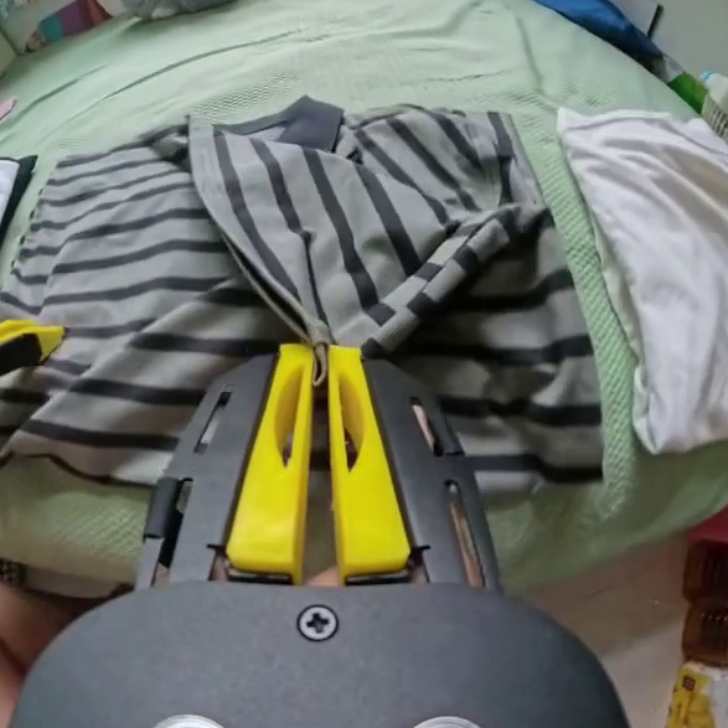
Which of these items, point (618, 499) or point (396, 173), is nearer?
point (618, 499)

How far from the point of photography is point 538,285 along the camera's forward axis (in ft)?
0.73

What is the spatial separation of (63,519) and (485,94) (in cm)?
66.8

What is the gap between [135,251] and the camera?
0.904 ft

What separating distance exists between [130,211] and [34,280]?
147mm

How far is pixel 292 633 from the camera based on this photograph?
0.04m

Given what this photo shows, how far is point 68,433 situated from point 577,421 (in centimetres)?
37.2

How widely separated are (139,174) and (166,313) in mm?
223

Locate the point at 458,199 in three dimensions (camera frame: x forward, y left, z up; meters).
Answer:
(0.276, -0.084, 0.141)

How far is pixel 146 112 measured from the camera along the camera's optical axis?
37.7 cm

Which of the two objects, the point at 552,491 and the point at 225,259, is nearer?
the point at 552,491

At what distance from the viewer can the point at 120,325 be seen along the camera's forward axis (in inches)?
9.84

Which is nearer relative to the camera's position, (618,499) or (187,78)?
(618,499)

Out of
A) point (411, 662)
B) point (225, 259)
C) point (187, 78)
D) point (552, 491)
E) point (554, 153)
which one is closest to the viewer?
point (411, 662)

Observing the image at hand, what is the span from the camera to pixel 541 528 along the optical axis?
0.22 metres

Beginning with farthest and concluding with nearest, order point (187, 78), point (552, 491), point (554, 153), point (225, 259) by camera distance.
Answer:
point (187, 78) → point (554, 153) → point (225, 259) → point (552, 491)

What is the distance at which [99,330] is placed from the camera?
0.818 feet

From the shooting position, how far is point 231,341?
238 mm

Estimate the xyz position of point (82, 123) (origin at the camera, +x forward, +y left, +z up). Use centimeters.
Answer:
(38.5, 48.0, 42.3)

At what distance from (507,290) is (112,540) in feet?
1.17

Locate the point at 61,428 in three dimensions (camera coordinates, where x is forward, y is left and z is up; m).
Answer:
(0.207, 0.239, -0.053)

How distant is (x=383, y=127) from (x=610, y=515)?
41.4 centimetres

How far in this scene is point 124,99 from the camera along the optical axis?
0.40 m
